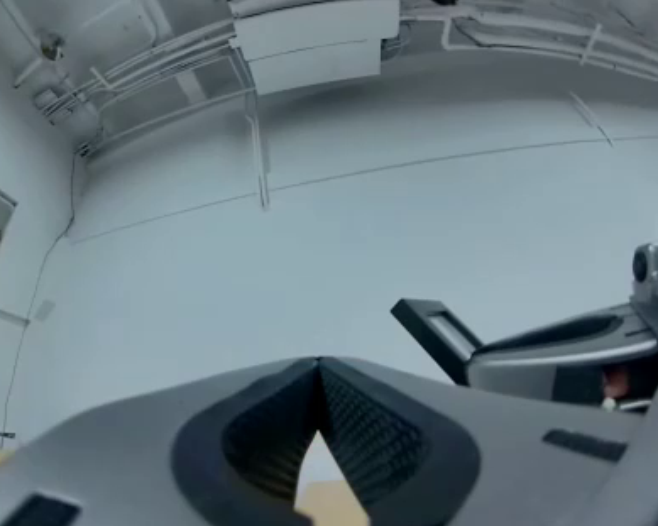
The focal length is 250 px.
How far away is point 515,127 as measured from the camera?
1.305 m

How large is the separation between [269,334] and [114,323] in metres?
0.889

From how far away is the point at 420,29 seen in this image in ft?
4.518

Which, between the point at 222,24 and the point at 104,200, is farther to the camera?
the point at 104,200

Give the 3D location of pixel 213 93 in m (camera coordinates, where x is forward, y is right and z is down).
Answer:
(1.595, -0.883, -1.293)

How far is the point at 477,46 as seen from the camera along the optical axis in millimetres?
1137

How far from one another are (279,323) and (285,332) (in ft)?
0.135

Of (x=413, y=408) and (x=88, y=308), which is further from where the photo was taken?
(x=88, y=308)

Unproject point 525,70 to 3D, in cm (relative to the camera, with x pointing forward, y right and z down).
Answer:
(155.5, 176.0, -163.1)

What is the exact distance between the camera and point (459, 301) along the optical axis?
38.73 inches

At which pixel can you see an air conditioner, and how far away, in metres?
(305, 32), 1.064 metres

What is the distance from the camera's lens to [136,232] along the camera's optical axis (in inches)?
51.04

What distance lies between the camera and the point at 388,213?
1.166 m

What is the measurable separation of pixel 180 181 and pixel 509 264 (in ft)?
6.106

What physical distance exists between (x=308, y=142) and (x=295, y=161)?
0.541ft

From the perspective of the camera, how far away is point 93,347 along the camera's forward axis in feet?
3.438

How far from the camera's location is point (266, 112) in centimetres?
157.1

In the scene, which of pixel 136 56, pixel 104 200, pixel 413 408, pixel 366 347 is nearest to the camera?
pixel 413 408
